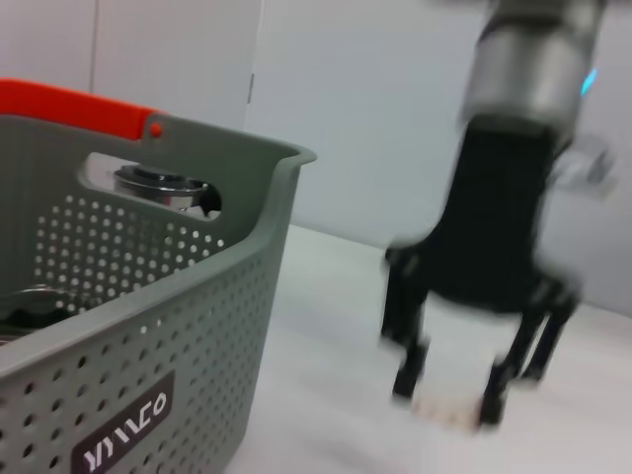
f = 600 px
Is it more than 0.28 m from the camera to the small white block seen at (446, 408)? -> yes
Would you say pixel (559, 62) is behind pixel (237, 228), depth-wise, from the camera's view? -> no
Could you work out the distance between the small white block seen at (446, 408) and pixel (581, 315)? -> 0.363 m
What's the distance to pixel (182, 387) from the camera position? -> 0.254 m
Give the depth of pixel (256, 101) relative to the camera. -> 0.914 m
